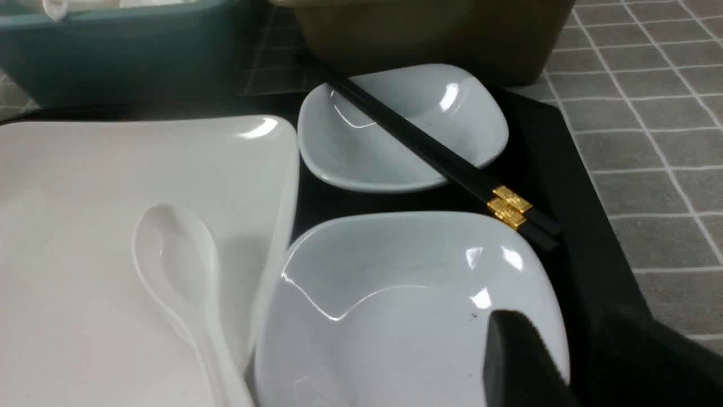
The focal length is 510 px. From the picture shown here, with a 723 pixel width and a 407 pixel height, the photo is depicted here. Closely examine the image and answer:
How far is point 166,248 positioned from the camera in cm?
29.2

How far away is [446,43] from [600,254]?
192 millimetres

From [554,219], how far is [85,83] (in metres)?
0.362

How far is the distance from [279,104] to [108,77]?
13.3 centimetres

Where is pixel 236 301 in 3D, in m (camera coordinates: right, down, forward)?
(-0.068, 0.045, 0.261)

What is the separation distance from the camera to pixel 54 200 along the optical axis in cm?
34.0

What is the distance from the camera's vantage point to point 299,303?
0.805 ft

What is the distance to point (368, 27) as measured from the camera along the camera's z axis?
0.348 metres

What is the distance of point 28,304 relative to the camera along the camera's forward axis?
0.921 ft

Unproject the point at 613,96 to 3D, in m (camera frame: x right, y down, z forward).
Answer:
(0.177, -0.086, 0.378)

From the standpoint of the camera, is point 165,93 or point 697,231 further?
point 165,93

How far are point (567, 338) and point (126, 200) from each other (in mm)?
276

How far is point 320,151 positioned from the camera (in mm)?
324

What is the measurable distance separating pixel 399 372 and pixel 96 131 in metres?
0.279

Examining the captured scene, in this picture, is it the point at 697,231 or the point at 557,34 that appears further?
the point at 557,34

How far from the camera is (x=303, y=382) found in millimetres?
224

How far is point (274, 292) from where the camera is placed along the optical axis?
0.805 ft

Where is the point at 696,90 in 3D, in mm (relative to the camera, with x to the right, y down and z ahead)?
(237, -89, 374)

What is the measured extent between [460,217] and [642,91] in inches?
8.67

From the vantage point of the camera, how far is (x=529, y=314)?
0.724 ft
